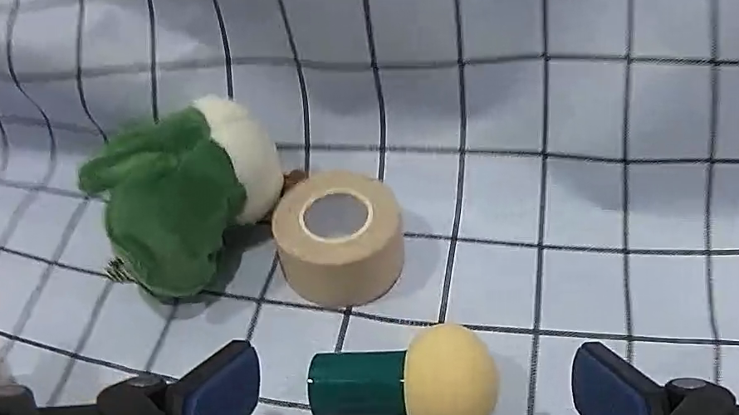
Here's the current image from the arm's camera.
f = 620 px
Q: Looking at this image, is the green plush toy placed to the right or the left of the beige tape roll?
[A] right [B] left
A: [B]
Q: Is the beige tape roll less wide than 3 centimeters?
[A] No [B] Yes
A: [A]
